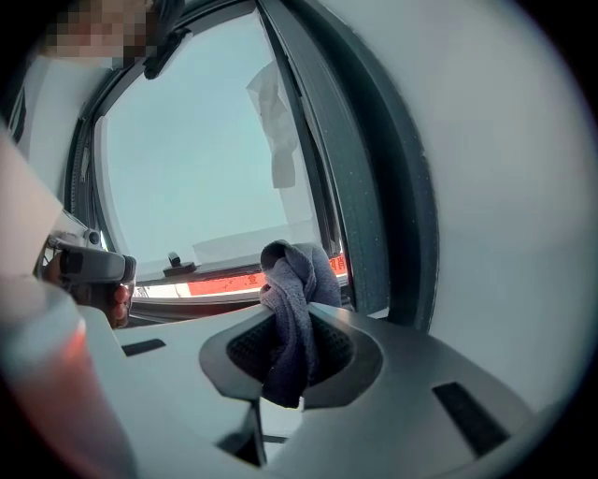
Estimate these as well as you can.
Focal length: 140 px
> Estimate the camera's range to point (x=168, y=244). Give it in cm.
The depth is 32.2 cm.
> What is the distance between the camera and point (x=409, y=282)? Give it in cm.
Point (x=409, y=282) sits about 9.2 cm away.
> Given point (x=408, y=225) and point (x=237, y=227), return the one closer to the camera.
That would be point (x=408, y=225).
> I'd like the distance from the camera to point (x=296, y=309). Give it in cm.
About 8.8 cm from the camera.
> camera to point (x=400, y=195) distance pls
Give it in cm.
8.7 cm or so.
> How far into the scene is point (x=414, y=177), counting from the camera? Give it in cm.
That's 7.2 cm.
